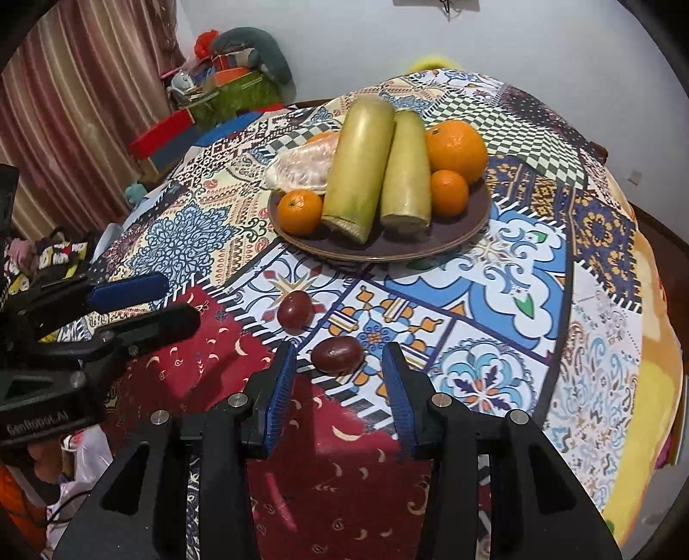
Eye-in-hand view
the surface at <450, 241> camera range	15.7 centimeters
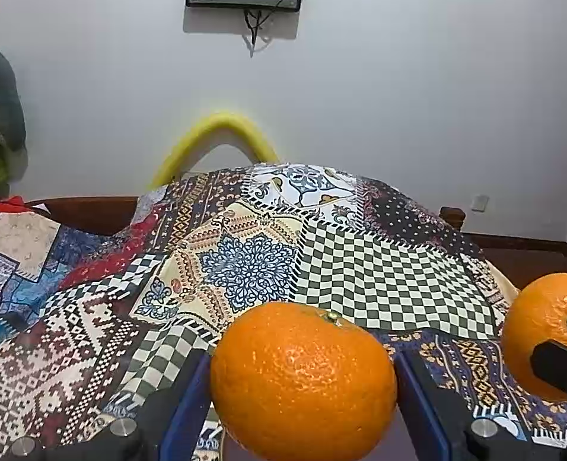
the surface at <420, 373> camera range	9.4 centimeters
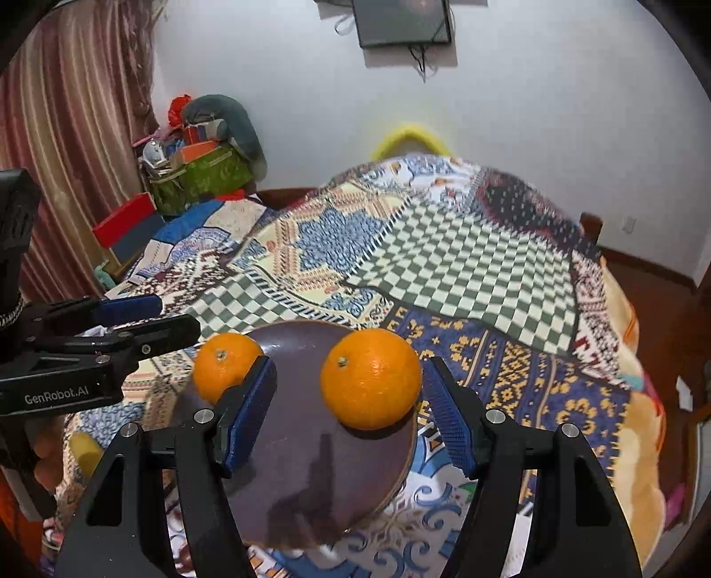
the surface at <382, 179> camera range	43.6 centimeters
